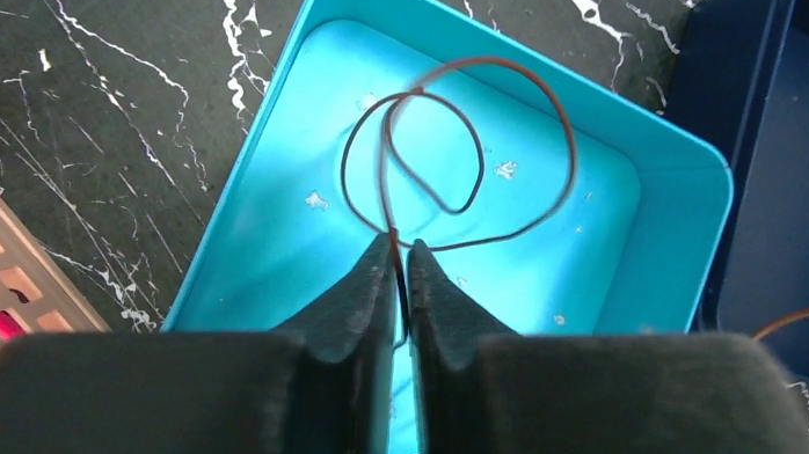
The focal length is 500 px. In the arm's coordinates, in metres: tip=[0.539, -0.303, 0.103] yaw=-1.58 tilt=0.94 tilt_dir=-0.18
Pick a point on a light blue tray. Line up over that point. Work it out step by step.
Light blue tray: pixel (602, 273)
Where the gripper would land: (361, 230)
Offset right in the picture ≈ 0.120 m
Offset up in the picture ≈ -0.024 m
Picture right, in the arm's axes = (cos(yaw), sin(yaw)) = (cos(-1.58), sin(-1.58)) = (-0.009, -1.000)
Picture up, in the arm's axes = (-sin(yaw), cos(yaw)) = (1.000, -0.009)
Move = offset right · picture right + offset up · picture up = 0.120 · (-0.009, -1.000) + (-0.024) · (1.000, -0.009) = (-0.025, -0.120) m
Target = tip + move = (0.539, -0.303) + (-0.025, -0.120) = (0.514, -0.423) m
Distance to move = √((-0.025)² + (-0.120)²) = 0.123 m
Lined up before the move (within 0.02 m)? 0.123 ≥ 0.02, so no
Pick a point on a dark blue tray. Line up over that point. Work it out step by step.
Dark blue tray: pixel (789, 82)
Where the gripper would land: (361, 230)
Offset right in the picture ≈ 0.240 m
Offset up in the picture ≈ 0.079 m
Picture right, in the arm's axes = (cos(yaw), sin(yaw)) = (cos(-1.58), sin(-1.58)) = (-0.009, -1.000)
Picture up, in the arm's axes = (-sin(yaw), cos(yaw)) = (1.000, -0.009)
Move = offset right · picture right + offset up · picture up = 0.240 · (-0.009, -1.000) + 0.079 · (1.000, -0.009) = (0.077, -0.241) m
Target = tip + move = (0.539, -0.303) + (0.077, -0.241) = (0.616, -0.544) m
Distance to move = √(0.077² + (-0.241)²) = 0.253 m
Lined up before the move (within 0.02 m)? 0.253 ≥ 0.02, so no
